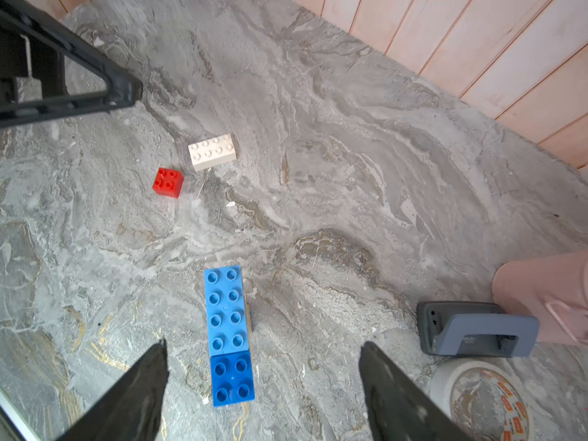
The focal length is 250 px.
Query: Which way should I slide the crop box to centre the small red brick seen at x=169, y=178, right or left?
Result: left
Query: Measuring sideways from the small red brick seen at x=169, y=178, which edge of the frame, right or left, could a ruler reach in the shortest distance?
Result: left
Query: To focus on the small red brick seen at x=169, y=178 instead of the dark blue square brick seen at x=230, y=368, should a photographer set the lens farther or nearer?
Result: farther
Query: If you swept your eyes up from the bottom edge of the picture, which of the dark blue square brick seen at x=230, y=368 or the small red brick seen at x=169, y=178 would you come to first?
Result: the dark blue square brick
